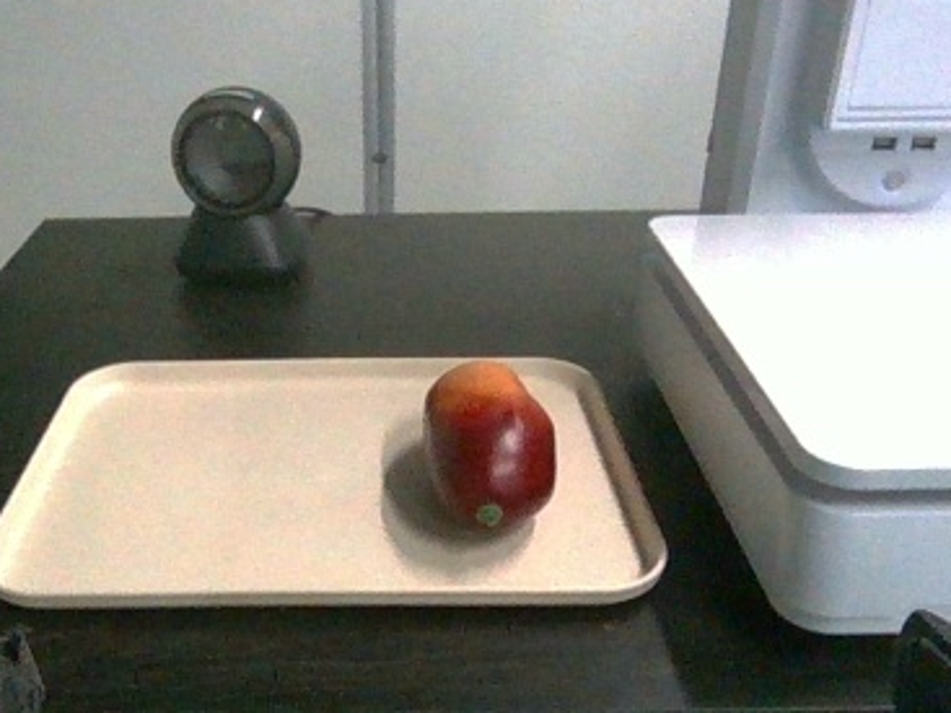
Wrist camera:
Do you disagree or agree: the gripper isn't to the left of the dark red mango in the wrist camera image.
Disagree.

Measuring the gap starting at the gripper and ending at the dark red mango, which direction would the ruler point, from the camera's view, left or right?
Right.

